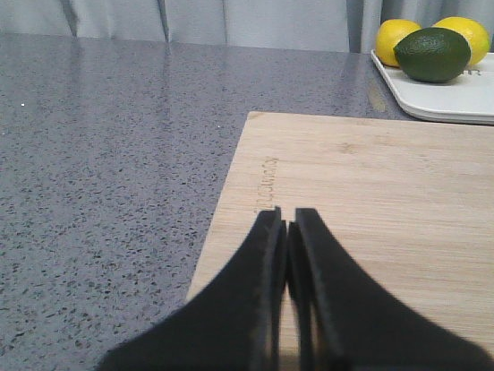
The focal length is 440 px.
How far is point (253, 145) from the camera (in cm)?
31.5
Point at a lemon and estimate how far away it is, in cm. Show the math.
Pixel: (392, 30)
Edge pixels: (381, 60), (404, 20)
Span in the image = sqrt((404 - 381)^2 + (60 - 20)^2) = 46 px
Real span ≈ 5.9 cm
Distance = focal length * real span / span in the image = 440 * 5.9 / 46 = 56.4 cm
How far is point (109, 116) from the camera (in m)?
0.393
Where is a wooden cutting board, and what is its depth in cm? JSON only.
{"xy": [454, 213], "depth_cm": 24.8}
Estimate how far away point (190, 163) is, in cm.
32.0
